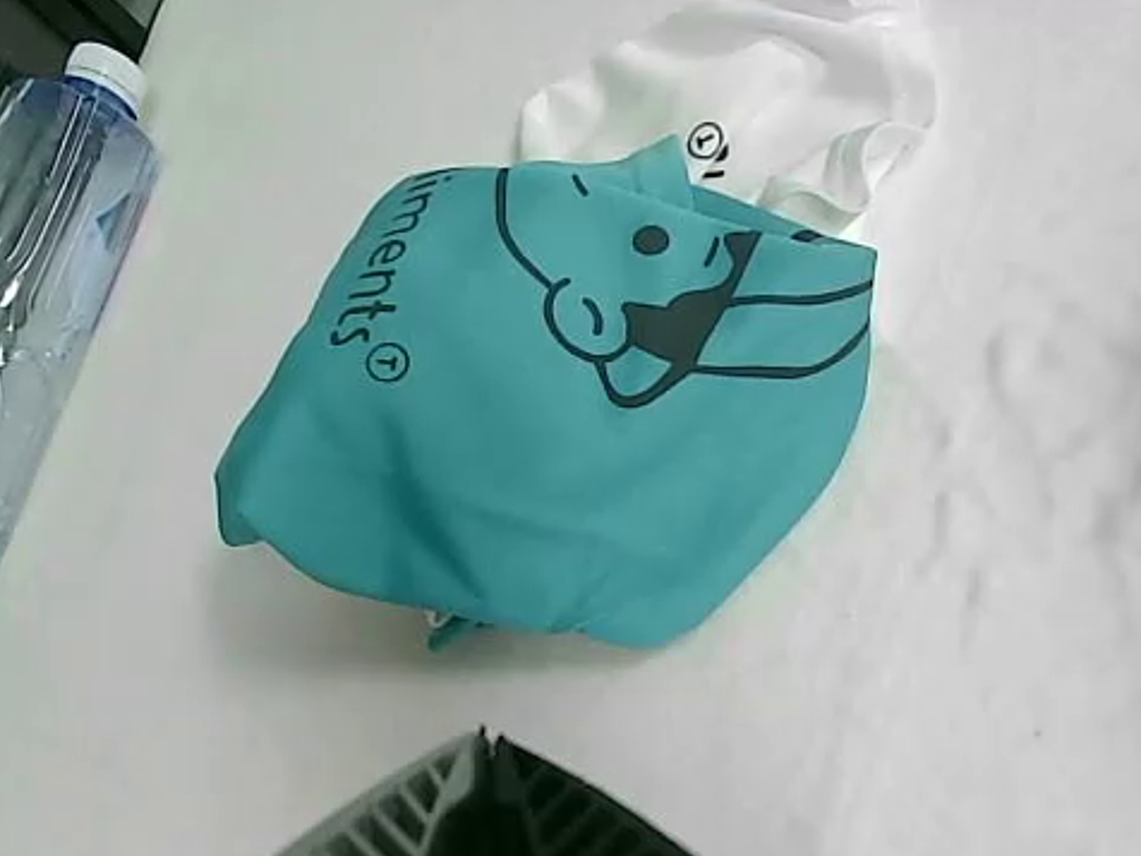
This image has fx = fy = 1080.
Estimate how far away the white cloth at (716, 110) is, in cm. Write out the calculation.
Real size ≈ 13.8 cm
Edges: (526, 110), (933, 110)
Size in pixels = 933 − 526 = 407 px
Depth = focal length × real size / size in pixels = 1080 × 13.8 / 407 = 36.6 cm
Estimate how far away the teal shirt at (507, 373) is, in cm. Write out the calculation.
Real size ≈ 15.6 cm
Edges: (332, 276), (786, 528)
Size in pixels = √((786 − 332)² + (528 − 276)²) = 519 px
Depth = focal length × real size / size in pixels = 1080 × 15.6 / 519 = 32.5 cm
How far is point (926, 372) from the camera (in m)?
0.30
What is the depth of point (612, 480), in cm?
29.5
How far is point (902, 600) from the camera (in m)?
0.28
